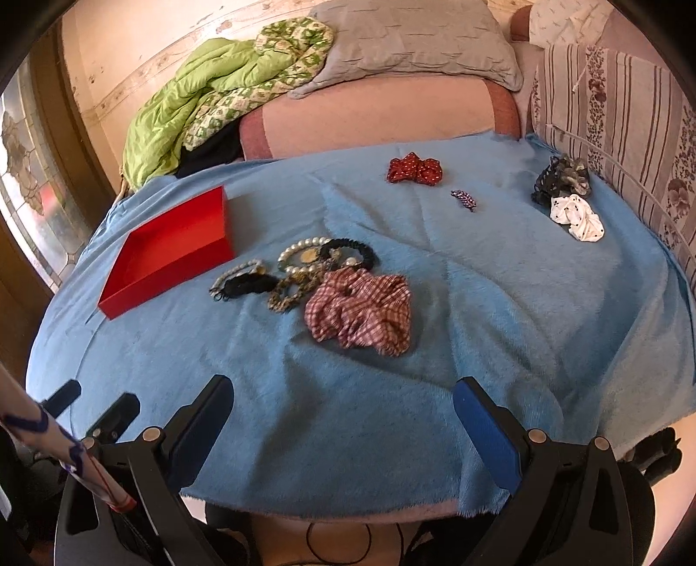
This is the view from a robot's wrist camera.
Question: To get to the red bow, does the red checked scrunchie need to travel up or down in the frame?
Options: down | up
Answer: up

Question: Measured from the camera, is the red checked scrunchie farther or closer than the red bow?
Options: closer | farther
Answer: closer

Question: Looking at the small purple clip, would the red checked scrunchie have to come closer to the camera or go farther from it to end up there?
Options: farther | closer
Answer: farther

Question: Considering the gripper fingers open to 7 inches, is the red checked scrunchie too wide to fit between them?
Options: No | Yes
Answer: No

Question: The red checked scrunchie doesn't move. Which direction in the frame, up or down, does the small purple clip have to travel to reach it?
Options: up | down
Answer: down

Question: To get the small purple clip to the horizontal middle of the wrist-camera image, which way does it need to be moved sideways?
Options: left | right
Answer: left

